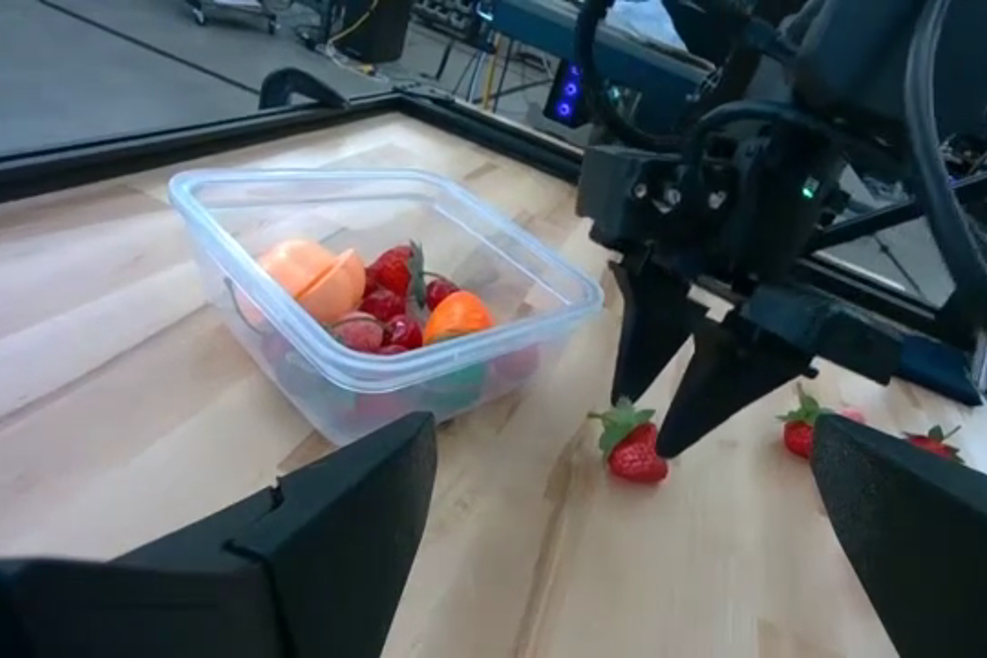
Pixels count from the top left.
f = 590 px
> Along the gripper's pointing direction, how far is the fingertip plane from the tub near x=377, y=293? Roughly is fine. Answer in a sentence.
Along the gripper's pointing direction, the tub near x=377, y=293 lies ahead of the fingertips by 0.23 meters.
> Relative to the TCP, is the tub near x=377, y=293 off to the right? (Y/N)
N
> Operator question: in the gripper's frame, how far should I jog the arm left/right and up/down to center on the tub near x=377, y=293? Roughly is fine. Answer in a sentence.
The in-plane displacement from the gripper axis to the tub near x=377, y=293 amounts to 0.12 meters to the left and 0.04 meters down.
